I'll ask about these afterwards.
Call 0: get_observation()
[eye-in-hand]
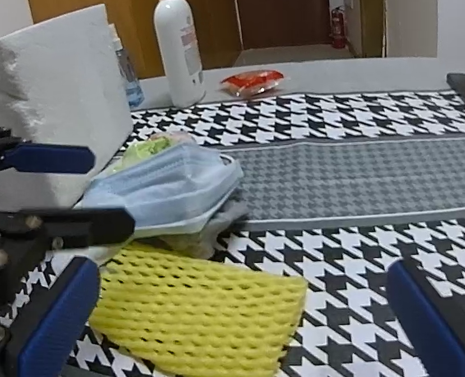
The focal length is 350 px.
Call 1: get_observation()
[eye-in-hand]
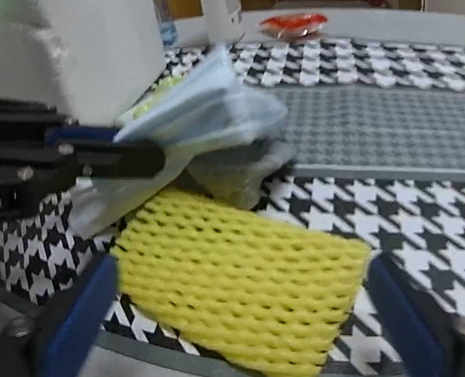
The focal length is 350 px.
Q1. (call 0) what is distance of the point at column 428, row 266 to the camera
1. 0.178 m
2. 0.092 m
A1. 1. 0.178 m

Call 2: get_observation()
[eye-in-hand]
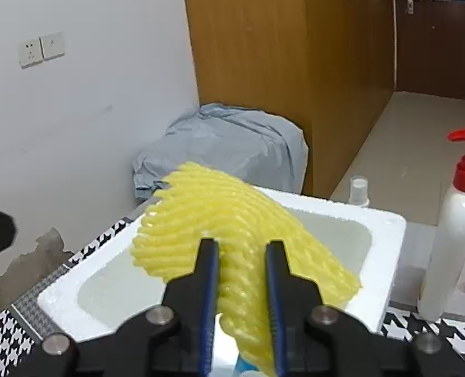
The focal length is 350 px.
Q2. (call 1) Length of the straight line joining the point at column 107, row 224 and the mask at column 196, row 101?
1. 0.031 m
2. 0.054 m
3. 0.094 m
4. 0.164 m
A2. 3. 0.094 m

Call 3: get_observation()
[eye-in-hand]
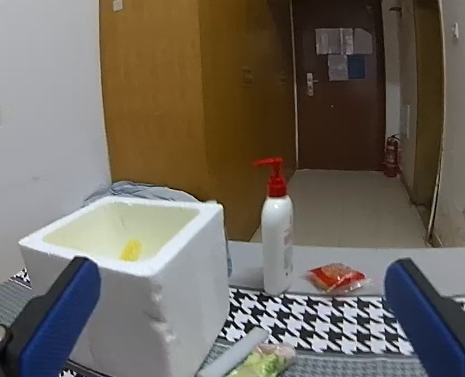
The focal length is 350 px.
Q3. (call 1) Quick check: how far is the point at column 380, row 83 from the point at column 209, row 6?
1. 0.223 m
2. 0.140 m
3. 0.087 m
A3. 1. 0.223 m

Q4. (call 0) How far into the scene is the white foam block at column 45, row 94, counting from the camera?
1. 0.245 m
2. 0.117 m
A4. 1. 0.245 m

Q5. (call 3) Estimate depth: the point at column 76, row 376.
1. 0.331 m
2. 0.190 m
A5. 1. 0.331 m

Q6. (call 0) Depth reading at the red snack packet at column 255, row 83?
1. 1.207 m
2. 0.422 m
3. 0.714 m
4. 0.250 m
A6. 2. 0.422 m

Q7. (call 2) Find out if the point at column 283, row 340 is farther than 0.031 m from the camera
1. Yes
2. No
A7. 1. Yes

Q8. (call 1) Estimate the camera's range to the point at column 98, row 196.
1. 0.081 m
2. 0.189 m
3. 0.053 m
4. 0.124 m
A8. 2. 0.189 m

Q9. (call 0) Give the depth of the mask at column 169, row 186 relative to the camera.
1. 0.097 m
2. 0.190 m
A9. 2. 0.190 m

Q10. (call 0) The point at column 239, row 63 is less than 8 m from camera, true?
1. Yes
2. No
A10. 1. Yes

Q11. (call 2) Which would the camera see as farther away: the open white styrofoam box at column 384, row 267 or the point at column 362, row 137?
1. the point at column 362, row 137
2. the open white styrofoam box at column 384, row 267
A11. 1. the point at column 362, row 137

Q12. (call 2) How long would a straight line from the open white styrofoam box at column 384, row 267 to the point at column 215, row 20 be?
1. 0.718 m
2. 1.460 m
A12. 2. 1.460 m

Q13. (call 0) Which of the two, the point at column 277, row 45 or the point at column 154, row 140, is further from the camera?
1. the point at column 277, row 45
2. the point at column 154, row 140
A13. 1. the point at column 277, row 45

